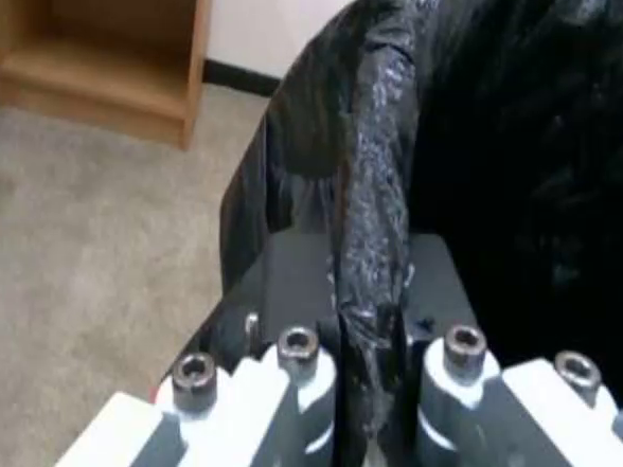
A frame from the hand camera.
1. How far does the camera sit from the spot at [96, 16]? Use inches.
~50.6in
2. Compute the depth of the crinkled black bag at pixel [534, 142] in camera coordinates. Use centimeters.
~19.6cm
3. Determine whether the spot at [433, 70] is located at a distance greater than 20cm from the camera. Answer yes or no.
No
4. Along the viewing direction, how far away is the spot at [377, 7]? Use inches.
~4.9in
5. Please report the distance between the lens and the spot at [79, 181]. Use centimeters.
~95.0cm
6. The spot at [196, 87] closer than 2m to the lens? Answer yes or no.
Yes
